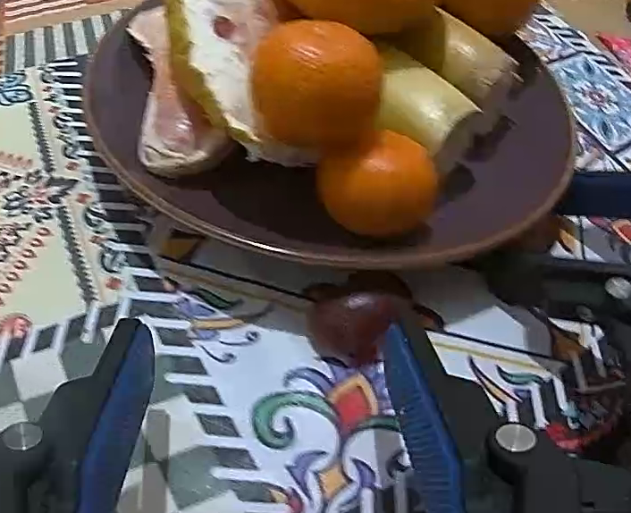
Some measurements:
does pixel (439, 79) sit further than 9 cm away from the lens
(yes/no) Yes
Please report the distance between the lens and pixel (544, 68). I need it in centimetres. Close to 22.1 cm.
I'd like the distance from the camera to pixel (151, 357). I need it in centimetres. About 11.8 cm from the camera.
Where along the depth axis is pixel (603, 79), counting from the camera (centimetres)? About 27.3 cm from the camera.
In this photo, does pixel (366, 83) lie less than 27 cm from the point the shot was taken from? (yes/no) Yes
